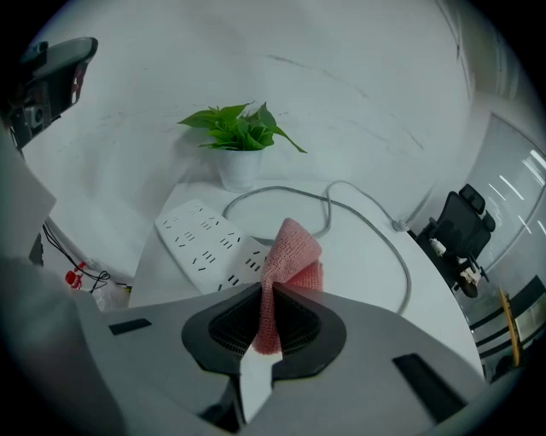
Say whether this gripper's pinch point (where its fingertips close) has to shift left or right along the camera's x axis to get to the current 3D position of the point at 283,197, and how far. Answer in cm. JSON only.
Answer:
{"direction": "right", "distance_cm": 3.2}

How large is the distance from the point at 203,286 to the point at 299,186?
31.9 cm

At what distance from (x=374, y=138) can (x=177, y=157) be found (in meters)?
0.655

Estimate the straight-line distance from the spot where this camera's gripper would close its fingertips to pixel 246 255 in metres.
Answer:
0.042

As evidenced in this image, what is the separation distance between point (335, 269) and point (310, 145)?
338mm

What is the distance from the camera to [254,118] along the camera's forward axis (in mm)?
250

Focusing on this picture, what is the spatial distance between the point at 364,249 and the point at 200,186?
382 mm

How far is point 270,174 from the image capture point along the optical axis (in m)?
0.357

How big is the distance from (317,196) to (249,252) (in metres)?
0.242

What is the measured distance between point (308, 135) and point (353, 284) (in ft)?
1.220

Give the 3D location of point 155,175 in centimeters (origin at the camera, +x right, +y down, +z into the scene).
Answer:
(-30.2, -11.0, 25.7)

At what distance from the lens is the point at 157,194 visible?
286 millimetres

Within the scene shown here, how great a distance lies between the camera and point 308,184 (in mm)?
372

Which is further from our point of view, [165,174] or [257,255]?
[165,174]

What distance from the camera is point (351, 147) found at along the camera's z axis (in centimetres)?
38.0

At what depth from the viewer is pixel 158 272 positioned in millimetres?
122

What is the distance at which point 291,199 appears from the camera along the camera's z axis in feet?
0.956

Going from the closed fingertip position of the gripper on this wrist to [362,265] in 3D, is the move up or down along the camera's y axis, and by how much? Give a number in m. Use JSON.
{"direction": "down", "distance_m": 0.025}

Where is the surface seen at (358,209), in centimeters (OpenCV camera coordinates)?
(23.4, -2.6, 31.3)

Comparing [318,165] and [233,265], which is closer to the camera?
[233,265]

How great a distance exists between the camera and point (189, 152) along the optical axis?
257 mm

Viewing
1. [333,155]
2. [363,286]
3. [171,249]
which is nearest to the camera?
[171,249]

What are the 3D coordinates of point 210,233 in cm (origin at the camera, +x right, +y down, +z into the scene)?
(-7.8, 1.9, 15.2)

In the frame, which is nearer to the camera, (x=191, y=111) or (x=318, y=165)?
(x=191, y=111)

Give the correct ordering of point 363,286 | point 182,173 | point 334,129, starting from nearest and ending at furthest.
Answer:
point 363,286
point 182,173
point 334,129

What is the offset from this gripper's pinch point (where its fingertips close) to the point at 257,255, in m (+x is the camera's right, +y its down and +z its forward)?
(-0.010, -0.012, 0.036)

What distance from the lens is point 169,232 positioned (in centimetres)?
14.1
